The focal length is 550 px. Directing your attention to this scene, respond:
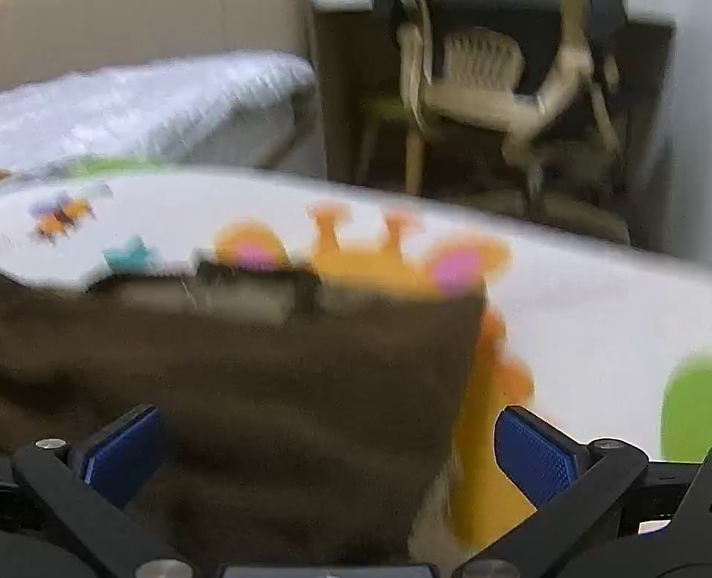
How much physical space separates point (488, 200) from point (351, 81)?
0.56m

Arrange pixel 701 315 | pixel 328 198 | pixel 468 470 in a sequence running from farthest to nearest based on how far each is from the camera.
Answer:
pixel 328 198 → pixel 701 315 → pixel 468 470

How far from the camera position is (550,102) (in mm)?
933

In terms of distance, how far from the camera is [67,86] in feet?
4.04

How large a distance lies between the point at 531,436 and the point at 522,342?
15.2 cm

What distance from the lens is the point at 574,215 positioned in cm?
129.8

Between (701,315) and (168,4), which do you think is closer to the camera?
(701,315)

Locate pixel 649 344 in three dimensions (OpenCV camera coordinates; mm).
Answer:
(146, 27, 250)

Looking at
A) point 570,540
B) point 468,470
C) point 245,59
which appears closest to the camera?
point 570,540

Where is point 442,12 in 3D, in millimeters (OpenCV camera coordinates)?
(200, -622, 1145)

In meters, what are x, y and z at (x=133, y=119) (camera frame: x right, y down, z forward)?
(-0.331, -0.254, 0.766)

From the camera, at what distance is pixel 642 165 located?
56.79 inches

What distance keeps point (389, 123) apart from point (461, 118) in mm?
576

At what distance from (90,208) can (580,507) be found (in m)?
0.43

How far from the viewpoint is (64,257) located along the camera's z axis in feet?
1.19

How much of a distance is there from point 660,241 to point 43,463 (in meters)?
1.50

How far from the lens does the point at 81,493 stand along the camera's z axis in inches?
2.84

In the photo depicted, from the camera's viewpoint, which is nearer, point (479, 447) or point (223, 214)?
point (479, 447)

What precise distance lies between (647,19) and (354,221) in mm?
1179

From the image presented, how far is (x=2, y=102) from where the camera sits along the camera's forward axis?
1219mm

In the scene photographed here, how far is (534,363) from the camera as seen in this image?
9.64 inches

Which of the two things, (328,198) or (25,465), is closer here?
(25,465)

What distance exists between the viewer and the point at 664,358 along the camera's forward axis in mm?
240
